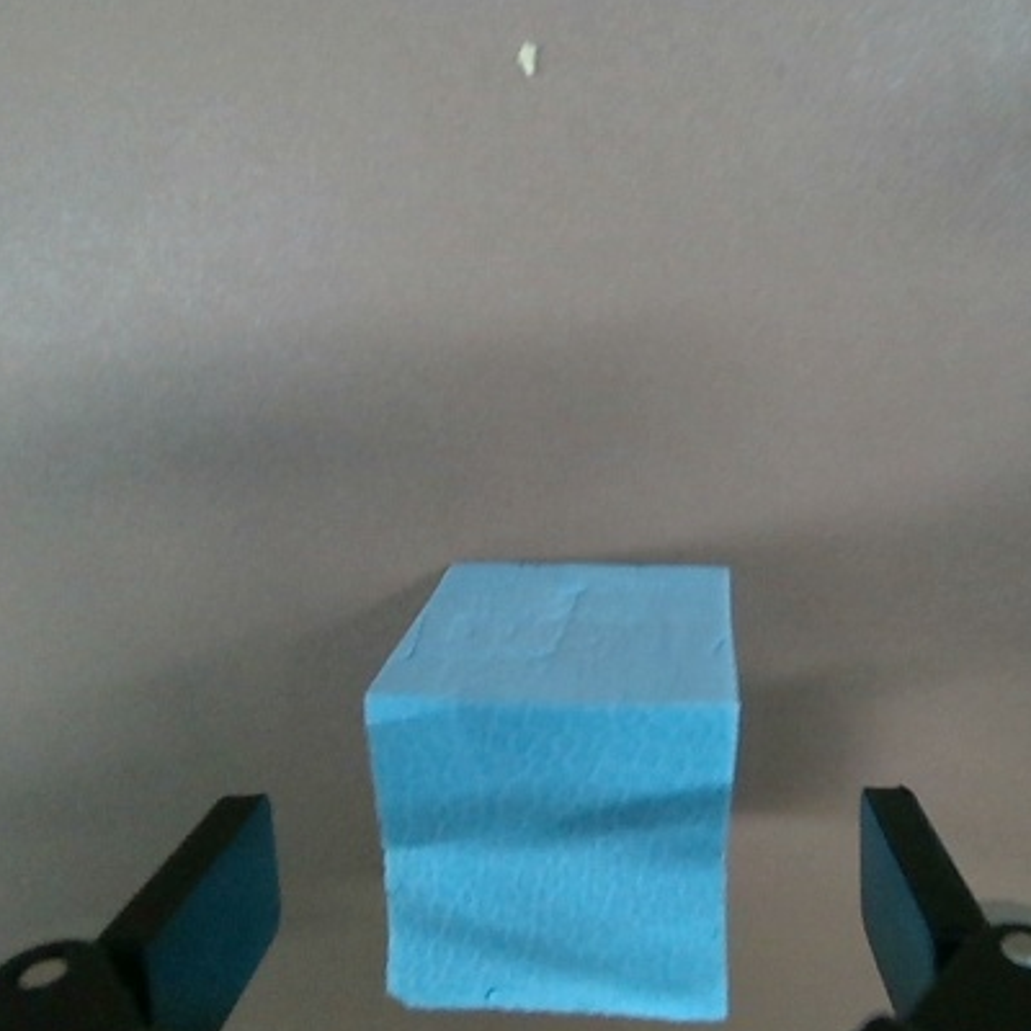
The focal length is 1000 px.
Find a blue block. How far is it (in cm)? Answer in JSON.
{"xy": [552, 715], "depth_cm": 14.8}
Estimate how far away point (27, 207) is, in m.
0.20
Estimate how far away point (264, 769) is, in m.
0.22
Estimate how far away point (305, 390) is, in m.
0.20
